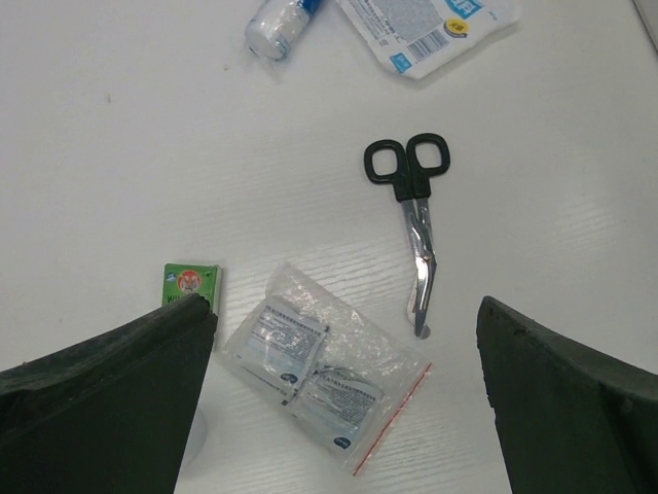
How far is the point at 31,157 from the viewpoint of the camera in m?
0.34

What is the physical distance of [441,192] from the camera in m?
0.32

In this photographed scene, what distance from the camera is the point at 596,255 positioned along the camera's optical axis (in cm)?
30.6

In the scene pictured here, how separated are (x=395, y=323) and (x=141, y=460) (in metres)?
0.22

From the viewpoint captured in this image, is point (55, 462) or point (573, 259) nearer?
point (55, 462)

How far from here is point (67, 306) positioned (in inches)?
12.60

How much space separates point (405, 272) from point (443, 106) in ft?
0.42

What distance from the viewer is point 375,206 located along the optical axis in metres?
0.32

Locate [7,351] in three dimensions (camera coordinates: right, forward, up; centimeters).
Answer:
(-22.0, 31.7, -7.2)

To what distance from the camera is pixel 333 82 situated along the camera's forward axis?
0.34 meters

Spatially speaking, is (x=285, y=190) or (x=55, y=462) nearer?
(x=55, y=462)

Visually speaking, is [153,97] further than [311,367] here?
Yes

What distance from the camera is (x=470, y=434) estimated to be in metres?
0.29

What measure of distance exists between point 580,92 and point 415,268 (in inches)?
7.37

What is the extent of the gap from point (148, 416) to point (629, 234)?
332 millimetres

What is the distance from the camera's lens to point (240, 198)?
0.33m

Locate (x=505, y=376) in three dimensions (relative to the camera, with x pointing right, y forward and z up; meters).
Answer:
(0.047, 0.114, -0.034)
